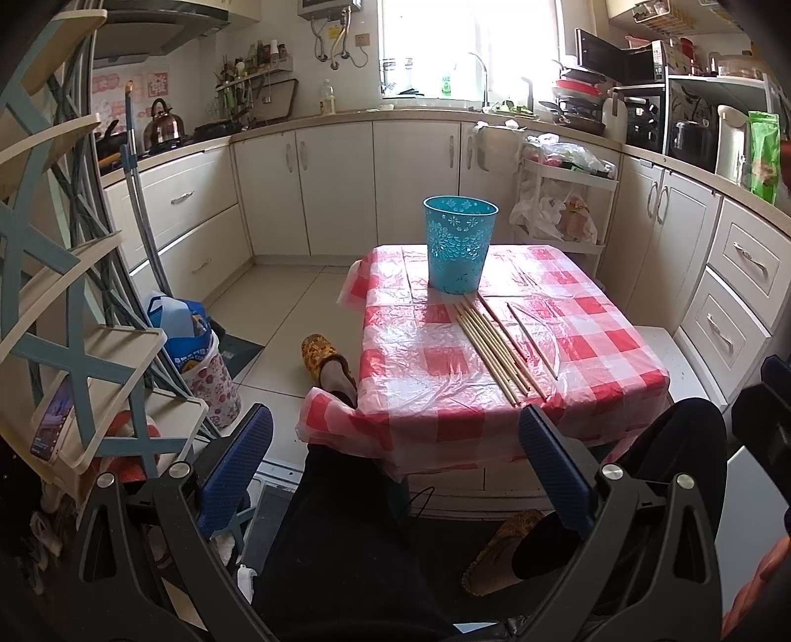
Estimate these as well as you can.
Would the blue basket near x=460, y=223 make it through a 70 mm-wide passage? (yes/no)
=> no
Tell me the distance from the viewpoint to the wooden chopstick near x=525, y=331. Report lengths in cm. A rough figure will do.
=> That's 46 cm.
